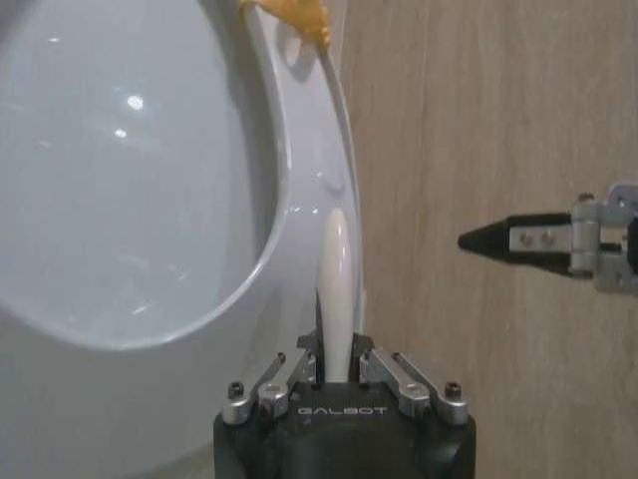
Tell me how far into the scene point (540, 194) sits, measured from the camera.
The camera is 49.9 centimetres from point (540, 194).
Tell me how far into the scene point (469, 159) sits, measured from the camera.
The camera is 56.6 centimetres from point (469, 159).
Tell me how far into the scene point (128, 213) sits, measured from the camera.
The camera is 21.7 centimetres from point (128, 213).
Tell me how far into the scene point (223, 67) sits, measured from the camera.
The camera is 29.0 centimetres from point (223, 67).
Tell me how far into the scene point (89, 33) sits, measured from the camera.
The camera is 21.5 centimetres from point (89, 33).
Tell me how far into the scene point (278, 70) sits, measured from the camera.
The camera is 26.7 centimetres from point (278, 70).
